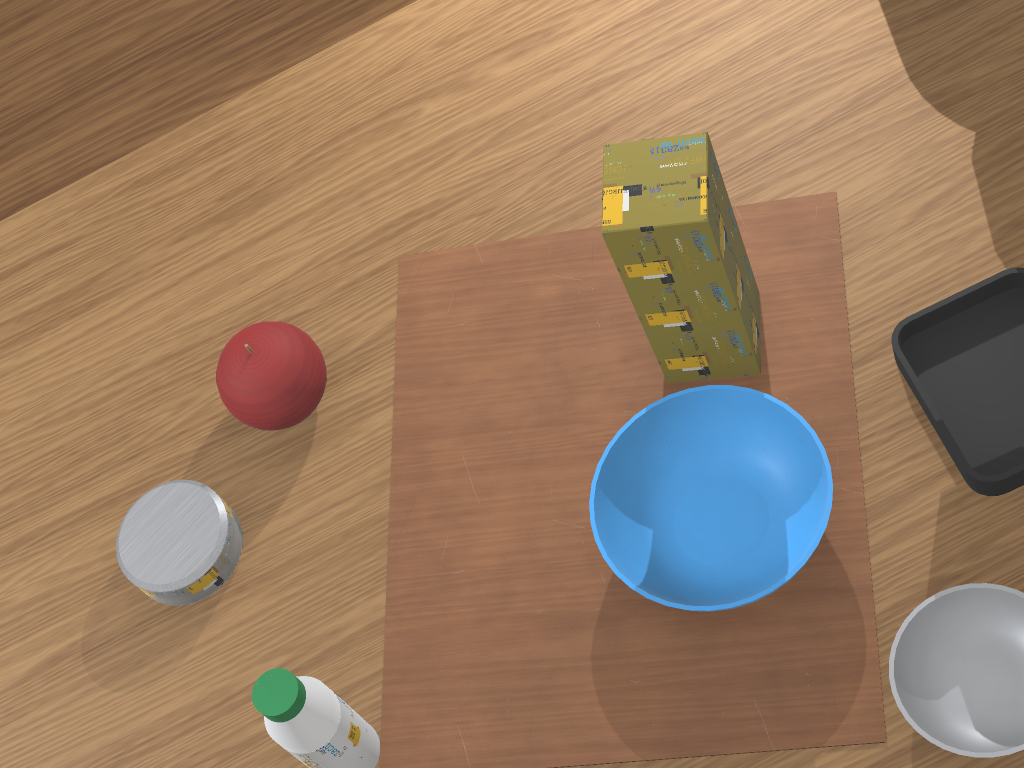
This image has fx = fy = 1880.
1. Can you tell me whether the can @ 179,542 or the spot at 55,239 is closer to the camera?
a. the spot at 55,239
b. the can @ 179,542
b.
2. What's the distance to the bowl @ 711,498 from the camera position?
a. 1.2 m
b. 0.7 m
a.
3. Give me the depth of the box @ 682,256.
a. 1.1 m
b. 0.5 m
c. 0.2 m
a.
4. depth of the spot at 1022,324
a. 0.8 m
b. 0.5 m
c. 1.2 m
c.
